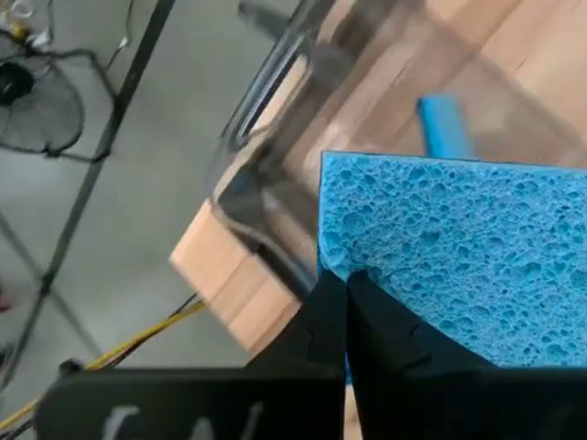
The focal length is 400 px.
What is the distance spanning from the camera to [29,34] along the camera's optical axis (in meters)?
1.84

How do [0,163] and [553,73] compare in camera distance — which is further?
[0,163]

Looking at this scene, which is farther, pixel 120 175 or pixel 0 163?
pixel 0 163

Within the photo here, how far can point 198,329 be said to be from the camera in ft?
5.55

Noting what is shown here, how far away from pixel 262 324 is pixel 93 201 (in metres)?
1.75

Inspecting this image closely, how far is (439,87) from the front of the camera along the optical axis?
275 millimetres

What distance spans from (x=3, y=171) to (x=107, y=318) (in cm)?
103.6

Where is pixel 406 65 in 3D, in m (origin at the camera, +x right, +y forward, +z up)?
(0.082, 0.283, 0.112)

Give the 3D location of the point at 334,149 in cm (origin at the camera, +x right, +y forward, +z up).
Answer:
(3.4, 32.6, 5.8)

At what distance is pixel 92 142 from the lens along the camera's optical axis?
1772mm

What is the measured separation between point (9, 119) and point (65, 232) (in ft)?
2.68

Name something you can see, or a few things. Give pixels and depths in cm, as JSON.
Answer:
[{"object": "light-blue sponge", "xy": [503, 256], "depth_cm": 10.6}]

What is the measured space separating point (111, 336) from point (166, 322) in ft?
5.06

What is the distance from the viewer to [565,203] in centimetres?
10.5

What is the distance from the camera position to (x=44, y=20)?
177.6 centimetres

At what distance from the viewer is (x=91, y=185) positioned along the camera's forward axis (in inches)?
74.04

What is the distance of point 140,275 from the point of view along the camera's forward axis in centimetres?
184.2

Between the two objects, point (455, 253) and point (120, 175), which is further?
point (120, 175)
